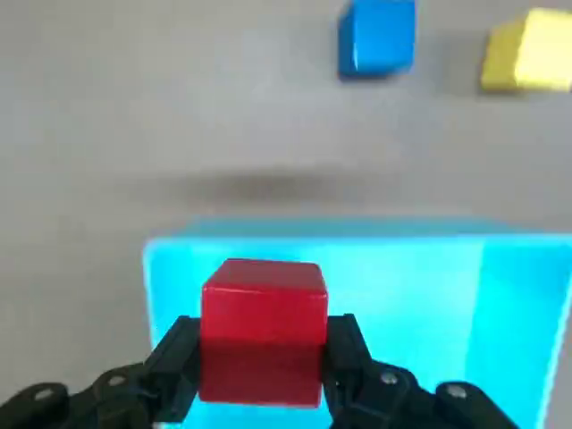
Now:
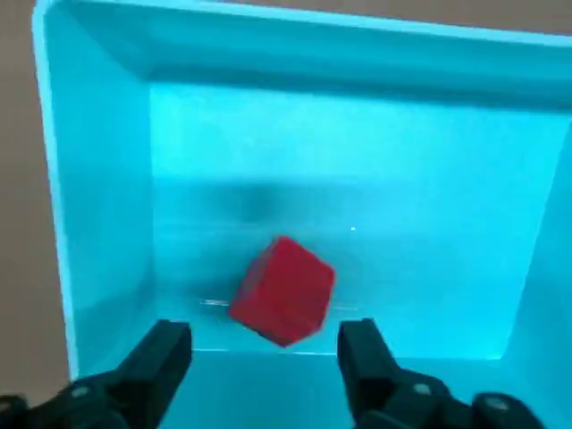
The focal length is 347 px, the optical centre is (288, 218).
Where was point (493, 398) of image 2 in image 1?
on the gripper
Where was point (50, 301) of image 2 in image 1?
hidden
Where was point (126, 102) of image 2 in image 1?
[180, 257]
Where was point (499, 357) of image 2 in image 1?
hidden
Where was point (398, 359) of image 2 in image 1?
hidden
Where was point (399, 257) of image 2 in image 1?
[372, 332]
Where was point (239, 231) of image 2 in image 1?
hidden
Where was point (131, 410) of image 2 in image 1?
on the gripper
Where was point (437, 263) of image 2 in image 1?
[401, 334]
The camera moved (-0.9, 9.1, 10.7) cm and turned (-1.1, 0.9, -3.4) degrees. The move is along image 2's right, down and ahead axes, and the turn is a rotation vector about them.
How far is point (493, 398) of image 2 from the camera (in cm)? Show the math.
Match in image 1: it moves with the camera, so can't triangulate
Estimated depth ≈ 8.8 cm
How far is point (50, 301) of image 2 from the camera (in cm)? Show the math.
Match in image 1: hidden, so can't triangulate
Estimated depth ≈ 26.6 cm
